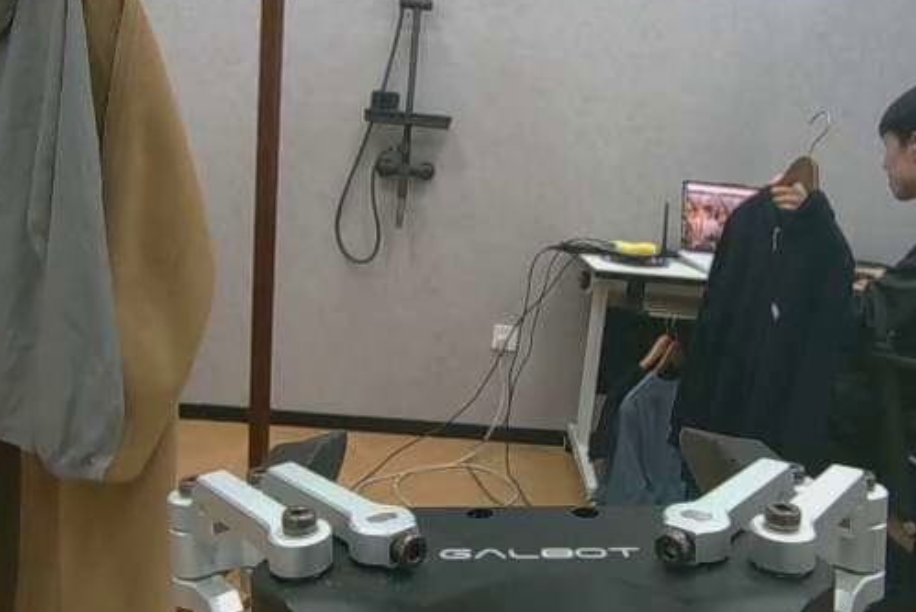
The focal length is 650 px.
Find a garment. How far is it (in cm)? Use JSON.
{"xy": [775, 309], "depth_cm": 123.0}
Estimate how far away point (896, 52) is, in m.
2.074
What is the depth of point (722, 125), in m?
2.068
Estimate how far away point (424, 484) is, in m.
1.906
